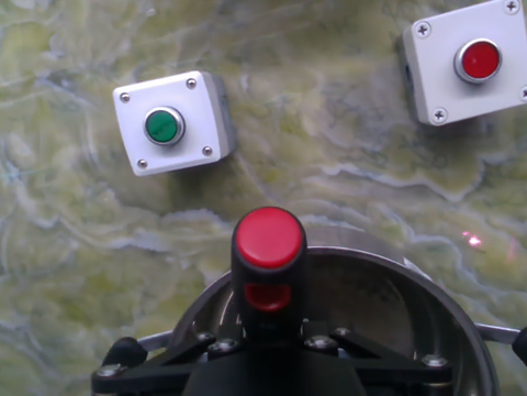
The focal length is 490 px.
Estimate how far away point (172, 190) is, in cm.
46.2
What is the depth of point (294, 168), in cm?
45.0
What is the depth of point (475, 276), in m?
0.456
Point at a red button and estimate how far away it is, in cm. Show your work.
Pixel: (479, 58)
Opposite edges: (457, 61), (501, 61)
Span in the image = 501 - 457 = 44 px
True span: about 2.8 cm
Depth = focal length * true span / span in the image = 490 * 2.8 / 44 = 31.2 cm
